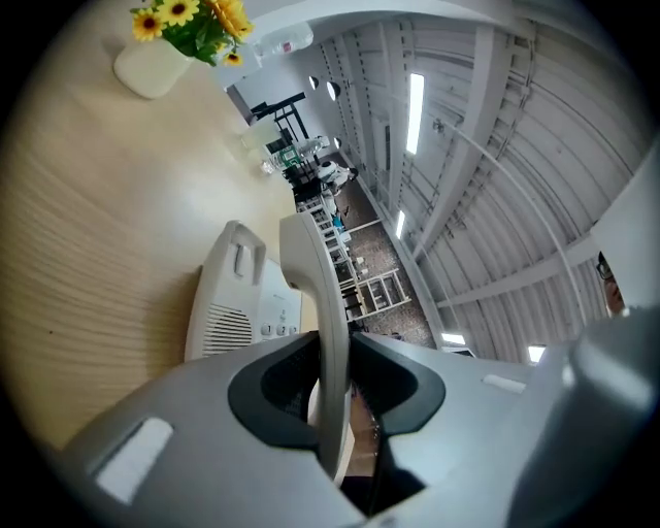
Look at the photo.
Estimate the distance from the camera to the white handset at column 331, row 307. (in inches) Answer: 3.9
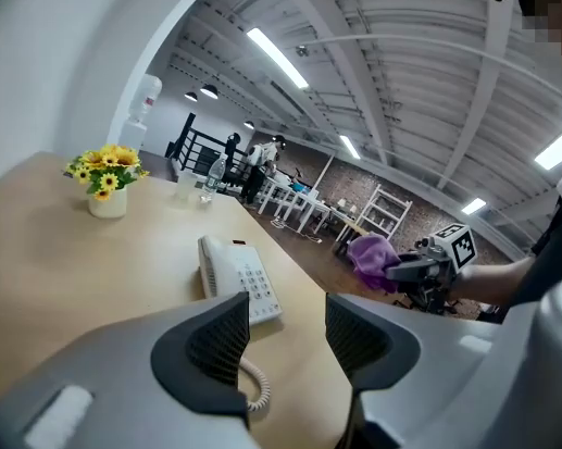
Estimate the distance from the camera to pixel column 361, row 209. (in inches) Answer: 168.9
